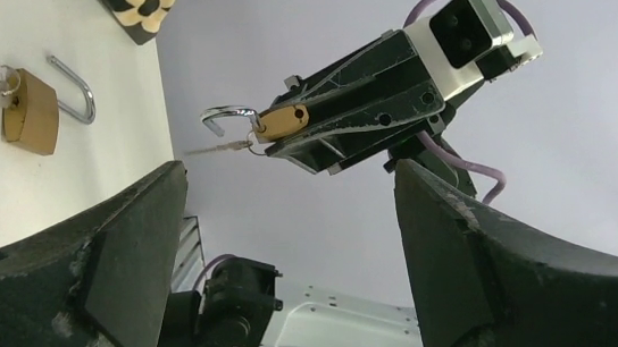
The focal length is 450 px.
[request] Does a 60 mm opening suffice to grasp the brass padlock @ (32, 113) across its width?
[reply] Yes.
